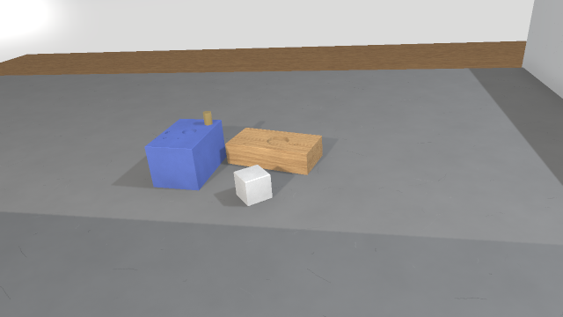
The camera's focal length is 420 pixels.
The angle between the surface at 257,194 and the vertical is 0°.
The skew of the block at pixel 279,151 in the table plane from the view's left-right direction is 23°.
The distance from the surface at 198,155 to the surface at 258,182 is 10.6 cm.
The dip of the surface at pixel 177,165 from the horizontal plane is 90°.
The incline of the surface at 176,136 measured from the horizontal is 0°.
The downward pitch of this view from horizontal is 26°.
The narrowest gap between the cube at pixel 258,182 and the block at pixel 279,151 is 5.4 cm.
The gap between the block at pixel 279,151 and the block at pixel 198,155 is 1.1 cm.
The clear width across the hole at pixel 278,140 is 3.5 cm.
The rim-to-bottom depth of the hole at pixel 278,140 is 0.4 cm.
